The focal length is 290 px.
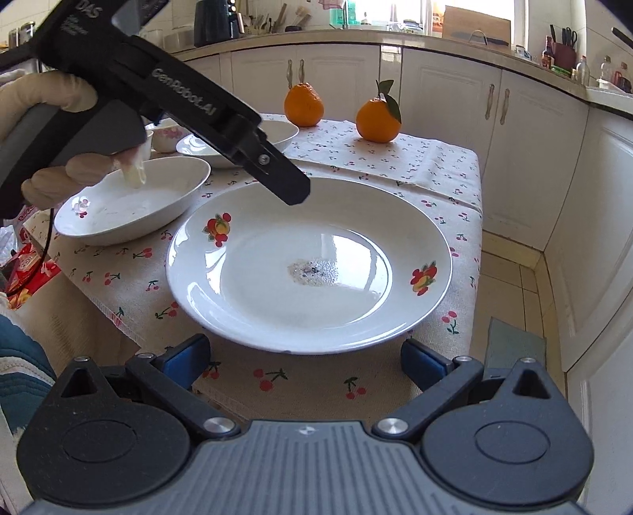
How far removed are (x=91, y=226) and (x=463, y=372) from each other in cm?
34.7

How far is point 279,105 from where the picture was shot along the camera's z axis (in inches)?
48.48

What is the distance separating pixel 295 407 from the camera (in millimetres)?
130

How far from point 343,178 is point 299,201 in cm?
21.0

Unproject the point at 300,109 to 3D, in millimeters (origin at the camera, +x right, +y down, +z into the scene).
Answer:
(-13, -324, 524)

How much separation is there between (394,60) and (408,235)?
1.059 meters

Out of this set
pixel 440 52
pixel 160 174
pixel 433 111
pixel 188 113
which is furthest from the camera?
pixel 433 111

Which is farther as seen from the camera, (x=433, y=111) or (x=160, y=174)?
(x=433, y=111)

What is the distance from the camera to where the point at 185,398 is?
66 mm

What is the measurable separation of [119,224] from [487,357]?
94.5cm

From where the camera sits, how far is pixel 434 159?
420mm

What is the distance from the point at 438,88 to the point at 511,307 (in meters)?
0.859

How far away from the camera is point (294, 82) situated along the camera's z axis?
44.26 inches

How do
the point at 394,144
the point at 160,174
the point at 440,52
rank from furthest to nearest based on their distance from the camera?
the point at 440,52
the point at 394,144
the point at 160,174

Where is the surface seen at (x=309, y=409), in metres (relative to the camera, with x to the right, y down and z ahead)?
(0.001, 0.065, 0.130)

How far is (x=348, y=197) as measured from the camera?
0.245m

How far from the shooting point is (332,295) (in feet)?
0.602

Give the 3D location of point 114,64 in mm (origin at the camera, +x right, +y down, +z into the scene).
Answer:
(-80, -86, 79)

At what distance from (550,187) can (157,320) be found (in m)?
1.294

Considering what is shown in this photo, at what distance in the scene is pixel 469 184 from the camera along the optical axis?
0.359 metres

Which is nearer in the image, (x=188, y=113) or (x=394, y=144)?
(x=188, y=113)

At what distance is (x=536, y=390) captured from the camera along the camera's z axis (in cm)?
6.5

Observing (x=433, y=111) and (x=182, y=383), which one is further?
(x=433, y=111)
